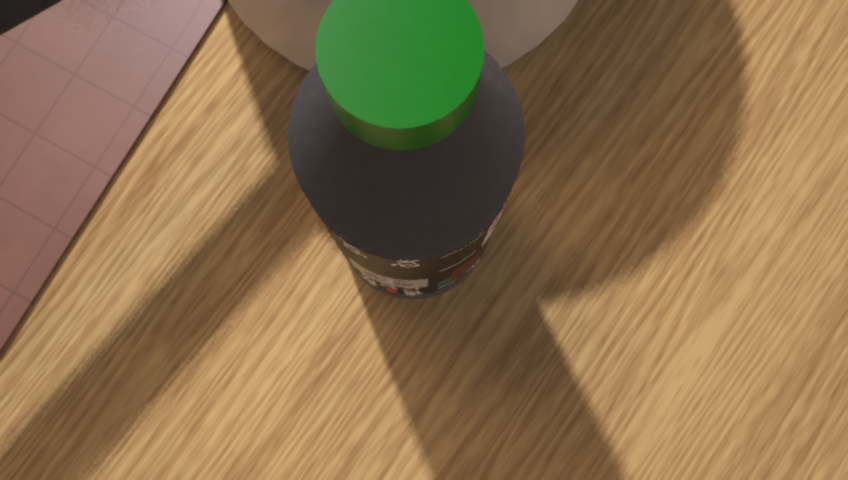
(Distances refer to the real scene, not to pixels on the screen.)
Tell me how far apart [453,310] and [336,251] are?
49mm

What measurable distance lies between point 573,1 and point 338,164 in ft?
0.54

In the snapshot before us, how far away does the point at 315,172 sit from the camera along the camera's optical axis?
0.571 feet

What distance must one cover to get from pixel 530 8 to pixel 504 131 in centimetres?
10.0

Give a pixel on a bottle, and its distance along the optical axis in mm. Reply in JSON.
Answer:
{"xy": [408, 167], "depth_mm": 157}

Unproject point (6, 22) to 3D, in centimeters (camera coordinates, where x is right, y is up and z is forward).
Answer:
(-10.9, 5.7, 20.5)

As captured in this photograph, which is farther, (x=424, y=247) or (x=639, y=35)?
(x=639, y=35)

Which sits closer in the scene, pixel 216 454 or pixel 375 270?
pixel 375 270

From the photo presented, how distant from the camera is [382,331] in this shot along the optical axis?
11.28 inches

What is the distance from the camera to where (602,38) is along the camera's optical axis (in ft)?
1.01

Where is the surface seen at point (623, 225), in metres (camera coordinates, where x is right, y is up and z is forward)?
(0.075, 0.005, 0.294)

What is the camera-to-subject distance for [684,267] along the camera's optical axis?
0.29m

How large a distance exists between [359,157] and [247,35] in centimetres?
17.2

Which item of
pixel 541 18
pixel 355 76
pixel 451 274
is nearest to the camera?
pixel 355 76

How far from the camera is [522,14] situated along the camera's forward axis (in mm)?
258

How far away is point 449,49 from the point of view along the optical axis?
0.14 meters

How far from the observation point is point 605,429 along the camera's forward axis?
28.0 centimetres

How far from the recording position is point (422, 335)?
286mm
